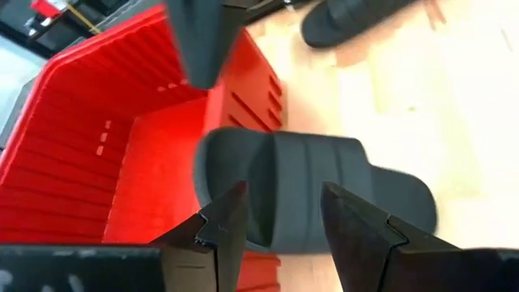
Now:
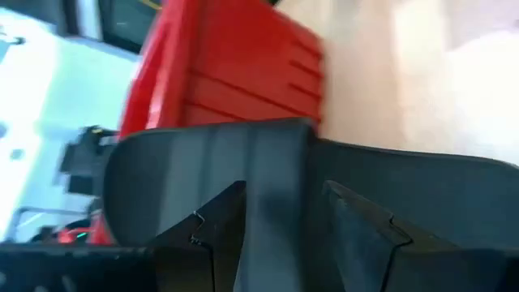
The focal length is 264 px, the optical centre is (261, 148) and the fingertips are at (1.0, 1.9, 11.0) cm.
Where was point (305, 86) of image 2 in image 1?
[275, 114]
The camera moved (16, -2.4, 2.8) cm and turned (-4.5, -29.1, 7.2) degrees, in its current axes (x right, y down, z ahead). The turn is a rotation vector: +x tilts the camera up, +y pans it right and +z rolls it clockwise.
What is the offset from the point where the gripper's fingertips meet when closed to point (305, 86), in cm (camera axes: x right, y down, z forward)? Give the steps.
Same point in image 1: (275, 114)
Lens distortion: small
Corrected for the turn = (275, 114) rotated by (4.5, 29.1, -7.2) degrees = (421, 73)
Parallax in x = 421 − 305 = 116 px
Pixels from centre = 421 − 261 = 160 px
Depth = (focal length × move right − pixels from centre × move ahead) / parallax = (264 × 16 − 160 × 2.8) / 116 = (4224 − 448) / 116 = 3776 / 116 = 32.6 cm
Right of the camera = (x − centre x) × depth / focal length = (305 − 261) × 32.6 / 264 = 5.4 cm
Down from the camera = (y − centre y) × depth / focal length = (86 − 148) × 32.6 / 264 = -7.7 cm
From the fingertips = (right, down, depth) − fingertips = (5.4, -7.7, 32.6) − (1.0, 1.9, 11.0) = (4.4, -9.6, 21.6) cm
Would the fingertips close on that exact spot? no
